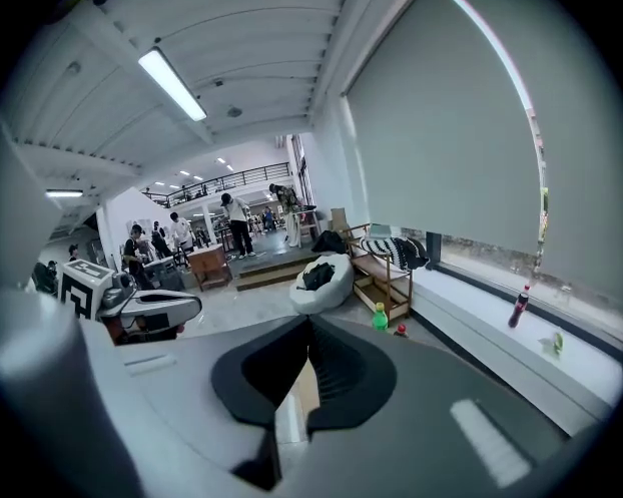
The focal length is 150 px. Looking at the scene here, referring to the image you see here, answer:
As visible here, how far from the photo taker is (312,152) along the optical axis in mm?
3009

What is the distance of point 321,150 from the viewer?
2.49m

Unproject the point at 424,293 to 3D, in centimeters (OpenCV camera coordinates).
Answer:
(88.9, 35.4, 101.5)

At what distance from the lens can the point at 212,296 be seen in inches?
94.12

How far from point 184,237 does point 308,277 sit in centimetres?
337.1

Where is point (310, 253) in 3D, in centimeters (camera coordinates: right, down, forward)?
(-1.1, 8.0, 300.5)

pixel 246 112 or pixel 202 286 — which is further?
pixel 202 286

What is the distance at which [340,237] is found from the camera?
7.561 feet

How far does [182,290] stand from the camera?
2.79 metres

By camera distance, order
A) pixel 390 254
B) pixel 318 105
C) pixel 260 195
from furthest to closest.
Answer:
pixel 260 195 → pixel 318 105 → pixel 390 254

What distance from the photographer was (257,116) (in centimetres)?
208.8

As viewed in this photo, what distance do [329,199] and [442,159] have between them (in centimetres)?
216.1

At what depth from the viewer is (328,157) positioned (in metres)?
2.28

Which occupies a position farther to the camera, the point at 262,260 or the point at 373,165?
the point at 262,260

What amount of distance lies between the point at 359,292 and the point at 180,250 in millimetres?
4161

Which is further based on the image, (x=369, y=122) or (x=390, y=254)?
(x=369, y=122)

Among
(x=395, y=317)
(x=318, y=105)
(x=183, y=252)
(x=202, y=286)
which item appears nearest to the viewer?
(x=395, y=317)

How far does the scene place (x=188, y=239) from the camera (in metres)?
3.17

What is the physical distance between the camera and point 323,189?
297.5cm

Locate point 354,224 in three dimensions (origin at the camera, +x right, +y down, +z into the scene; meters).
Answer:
(0.597, -0.337, 2.066)

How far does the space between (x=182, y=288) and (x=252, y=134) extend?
11.889ft

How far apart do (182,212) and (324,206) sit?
182.07 inches

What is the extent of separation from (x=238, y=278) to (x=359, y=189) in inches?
101.85
